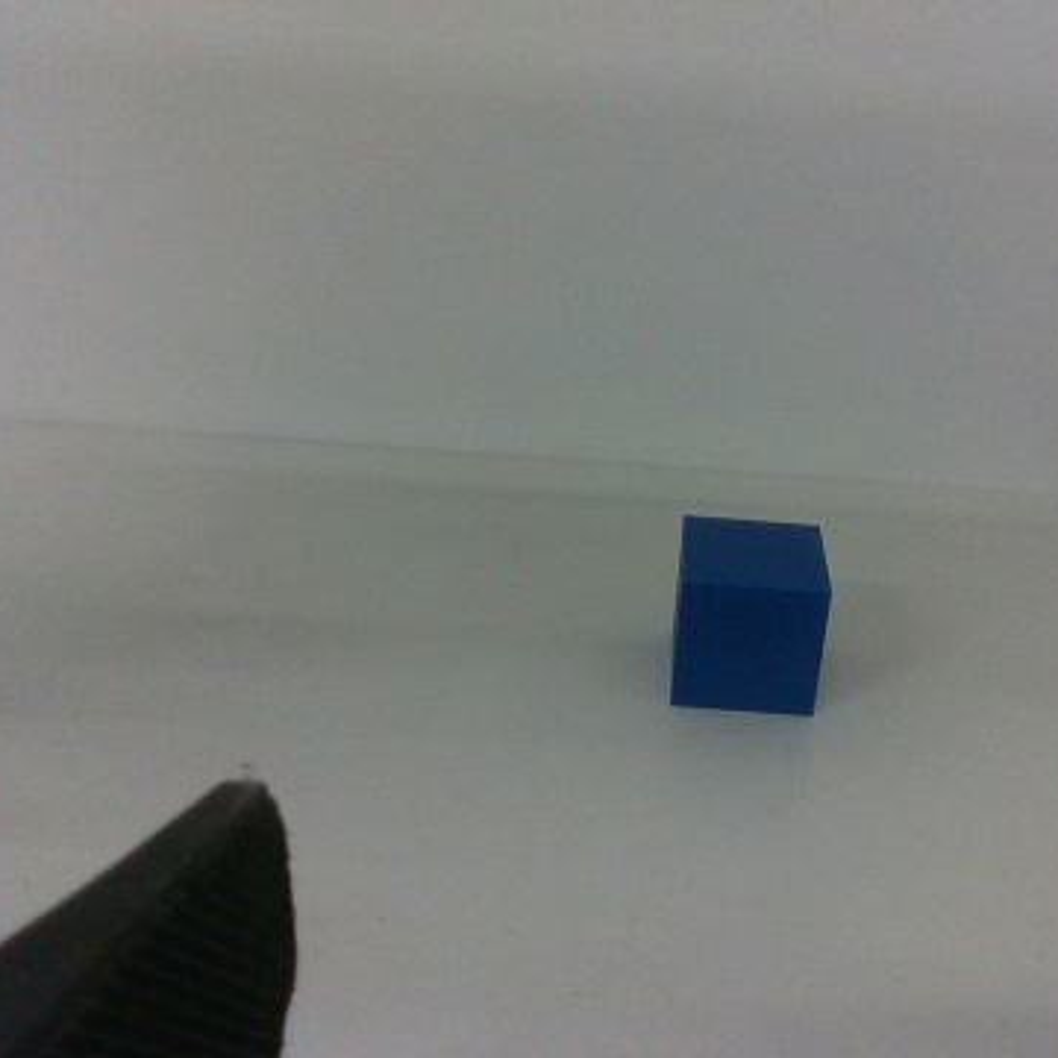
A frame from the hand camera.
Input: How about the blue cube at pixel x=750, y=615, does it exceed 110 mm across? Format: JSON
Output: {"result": false}
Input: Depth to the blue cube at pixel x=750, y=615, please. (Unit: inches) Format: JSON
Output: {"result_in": 17.4}
